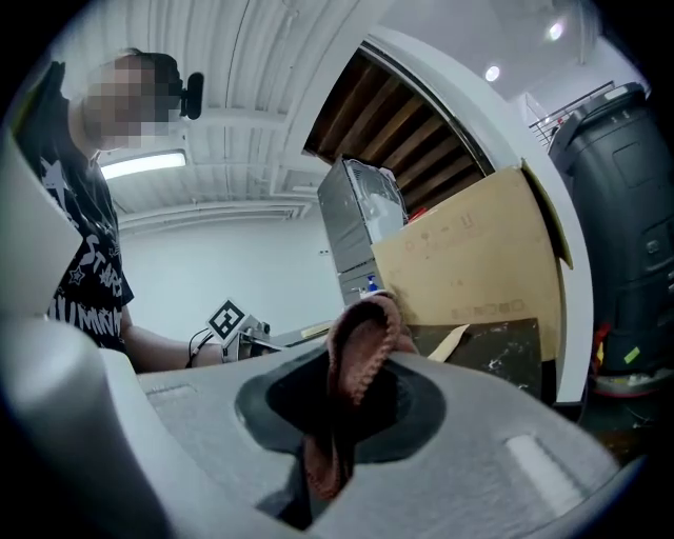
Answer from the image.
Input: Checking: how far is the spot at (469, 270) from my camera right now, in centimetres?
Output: About 34.4 cm.
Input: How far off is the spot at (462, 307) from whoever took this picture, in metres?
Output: The spot at (462, 307) sits about 0.371 m away.
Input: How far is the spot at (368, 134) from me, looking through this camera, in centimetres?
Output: The depth is 146.9 cm.
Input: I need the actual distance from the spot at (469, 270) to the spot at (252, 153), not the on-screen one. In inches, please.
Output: About 96.2 in apart.
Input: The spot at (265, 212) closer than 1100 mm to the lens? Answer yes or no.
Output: no
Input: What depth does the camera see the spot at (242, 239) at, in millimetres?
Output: Estimated at 2384 mm.
